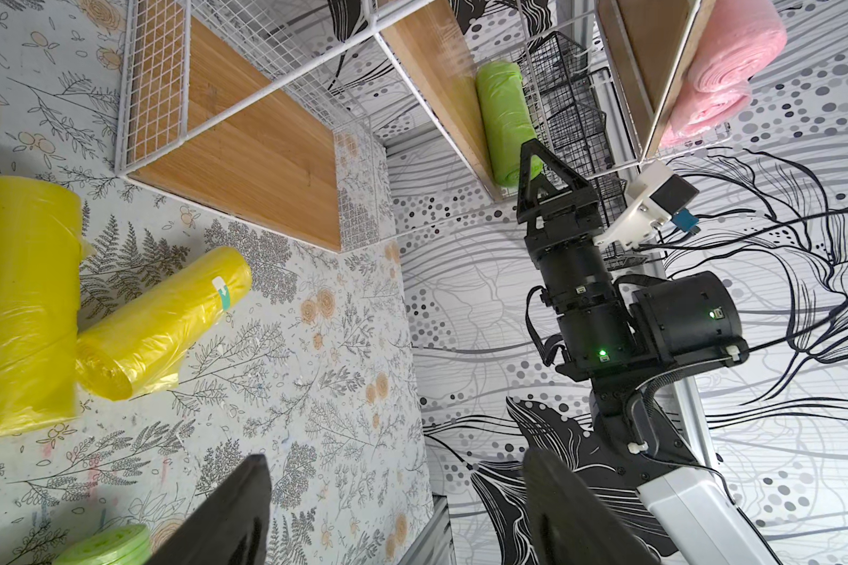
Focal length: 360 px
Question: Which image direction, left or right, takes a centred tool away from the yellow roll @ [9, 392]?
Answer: Right.

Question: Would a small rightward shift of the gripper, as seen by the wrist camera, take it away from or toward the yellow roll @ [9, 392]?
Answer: Away from.

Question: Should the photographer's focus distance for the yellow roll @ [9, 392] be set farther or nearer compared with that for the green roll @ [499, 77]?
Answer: Nearer.

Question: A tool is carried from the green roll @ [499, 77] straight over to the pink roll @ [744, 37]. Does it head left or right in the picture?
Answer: Right.

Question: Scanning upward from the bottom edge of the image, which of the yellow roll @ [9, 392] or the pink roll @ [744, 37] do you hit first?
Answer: The yellow roll.

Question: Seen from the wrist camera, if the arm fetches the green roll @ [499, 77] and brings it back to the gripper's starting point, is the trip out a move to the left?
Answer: No.

